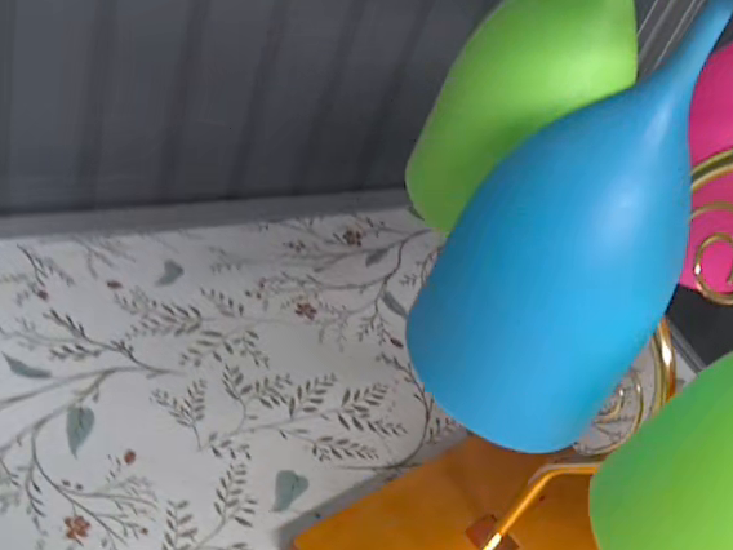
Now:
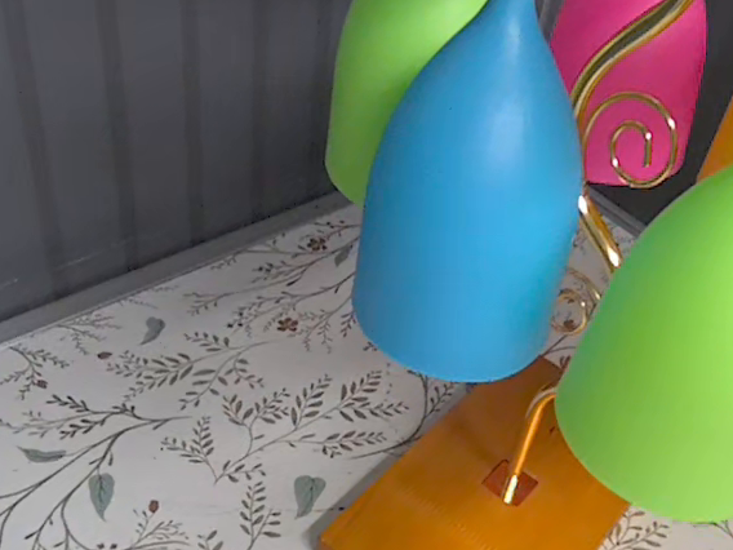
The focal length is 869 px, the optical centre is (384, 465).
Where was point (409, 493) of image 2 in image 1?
[392, 522]
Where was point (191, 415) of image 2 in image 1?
[189, 373]
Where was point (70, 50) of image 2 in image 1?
out of view
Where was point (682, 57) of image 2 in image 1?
out of view
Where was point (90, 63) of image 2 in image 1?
out of view
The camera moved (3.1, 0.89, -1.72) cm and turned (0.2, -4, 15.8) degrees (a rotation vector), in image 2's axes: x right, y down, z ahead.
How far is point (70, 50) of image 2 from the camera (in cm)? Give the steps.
Same point in image 1: out of view, so can't triangulate
Depth by eye ≈ 52.6 cm
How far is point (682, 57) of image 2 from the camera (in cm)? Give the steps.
Same point in image 1: out of view, so can't triangulate
Depth by eye ≈ 41.3 cm
